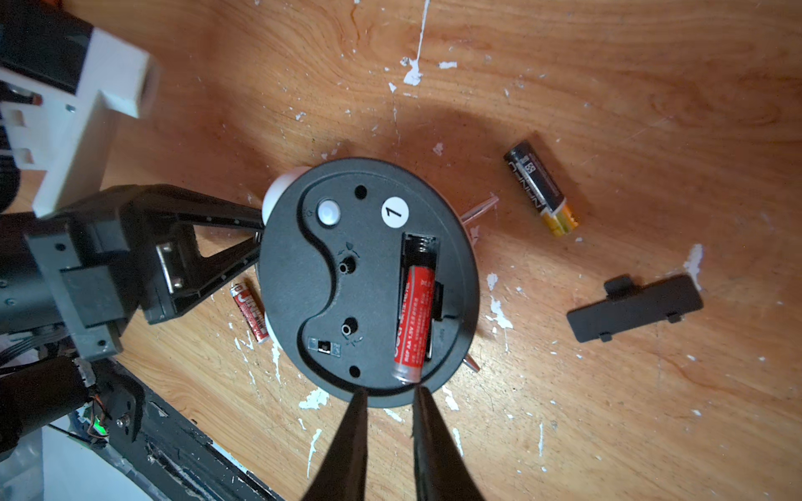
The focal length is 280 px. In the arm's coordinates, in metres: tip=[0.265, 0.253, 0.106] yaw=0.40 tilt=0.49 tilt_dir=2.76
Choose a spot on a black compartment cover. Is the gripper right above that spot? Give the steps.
Black compartment cover: at (633, 307)
Where the gripper would land: (416, 364)
Error right in the picture ≈ 0.096 m
Error up in the picture ≈ 0.015 m
Picture right, in the arm's axes = (cos(yaw), sin(yaw)) = (cos(0.40), sin(0.40)) = (0.921, 0.389)
Picture up, in the arm's axes = (-sin(yaw), cos(yaw)) = (-0.389, 0.921)
Move = error right × picture right + error up × picture up = 0.096 × (0.921, 0.389) + 0.015 × (-0.389, 0.921) = (0.083, 0.051) m
Target = tip + move = (0.265, 0.253) + (0.083, 0.051) = (0.348, 0.304) m
Distance to move = √(0.083² + 0.051²) = 0.097 m
Lined up (within 0.02 m)? 0.097 ≥ 0.02, so no
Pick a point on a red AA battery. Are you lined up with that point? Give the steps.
Red AA battery: at (414, 317)
Where the gripper would land: (416, 364)
Error right in the picture ≈ -0.002 m
Error up in the picture ≈ 0.018 m
Picture right, in the arm's axes = (cos(yaw), sin(yaw)) = (cos(0.40), sin(0.40)) = (0.921, 0.389)
Picture up, in the arm's axes = (-sin(yaw), cos(yaw)) = (-0.389, 0.921)
Move = error right × picture right + error up × picture up = -0.002 × (0.921, 0.389) + 0.018 × (-0.389, 0.921) = (-0.009, 0.016) m
Target = tip + move = (0.265, 0.253) + (-0.009, 0.016) = (0.256, 0.269) m
Distance to move = √((-0.009)² + 0.016²) = 0.018 m
Lined up (within 0.02 m)? 0.018 < 0.02, so yes
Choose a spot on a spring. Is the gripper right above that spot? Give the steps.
Spring: at (421, 246)
Where the gripper would land: (416, 364)
Error right in the picture ≈ -0.003 m
Error up in the picture ≈ 0.045 m
Picture right, in the arm's axes = (cos(yaw), sin(yaw)) = (cos(0.40), sin(0.40)) = (0.921, 0.389)
Picture up, in the arm's axes = (-sin(yaw), cos(yaw)) = (-0.389, 0.921)
Move = error right × picture right + error up × picture up = -0.003 × (0.921, 0.389) + 0.045 × (-0.389, 0.921) = (-0.020, 0.040) m
Target = tip + move = (0.265, 0.253) + (-0.020, 0.040) = (0.245, 0.293) m
Distance to move = √((-0.020)² + 0.040²) = 0.045 m
Lined up (within 0.02 m)? 0.045 ≥ 0.02, so no
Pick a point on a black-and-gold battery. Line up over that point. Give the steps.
Black-and-gold battery: at (540, 189)
Where the gripper would land: (416, 364)
Error right in the picture ≈ 0.048 m
Error up in the picture ≈ 0.070 m
Picture right, in the arm's axes = (cos(yaw), sin(yaw)) = (cos(0.40), sin(0.40)) = (0.921, 0.389)
Picture up, in the arm's axes = (-sin(yaw), cos(yaw)) = (-0.389, 0.921)
Move = error right × picture right + error up × picture up = 0.048 × (0.921, 0.389) + 0.070 × (-0.389, 0.921) = (0.017, 0.083) m
Target = tip + move = (0.265, 0.253) + (0.017, 0.083) = (0.282, 0.336) m
Distance to move = √(0.017² + 0.083²) = 0.085 m
Lined up to begin with (within 0.02 m)? 0.085 ≥ 0.02, so no
